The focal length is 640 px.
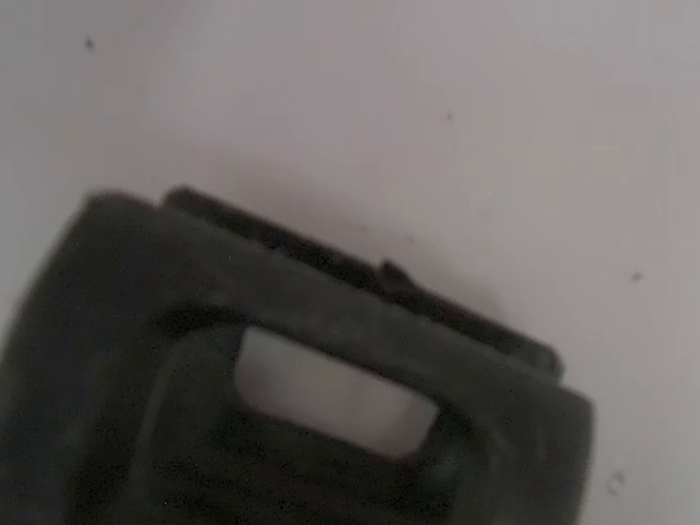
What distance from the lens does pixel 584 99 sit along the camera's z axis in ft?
0.25

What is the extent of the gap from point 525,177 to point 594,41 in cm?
1.6

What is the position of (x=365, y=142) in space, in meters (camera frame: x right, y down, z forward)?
(0.003, -0.013, 0.081)

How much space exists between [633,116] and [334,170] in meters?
0.04

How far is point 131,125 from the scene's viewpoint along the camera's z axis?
86 millimetres

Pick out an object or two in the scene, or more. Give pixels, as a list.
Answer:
- black mic clip (276, 452)

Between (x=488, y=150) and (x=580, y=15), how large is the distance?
0.02m

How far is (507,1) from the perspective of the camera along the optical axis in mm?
77

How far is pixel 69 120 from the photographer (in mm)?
87

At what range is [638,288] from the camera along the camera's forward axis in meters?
0.08

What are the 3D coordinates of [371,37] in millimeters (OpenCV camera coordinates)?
(3, -24, 80)

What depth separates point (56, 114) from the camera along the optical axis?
0.285ft

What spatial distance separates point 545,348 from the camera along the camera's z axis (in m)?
0.08

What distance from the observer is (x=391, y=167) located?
8.1 centimetres

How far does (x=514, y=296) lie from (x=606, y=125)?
2.2 cm
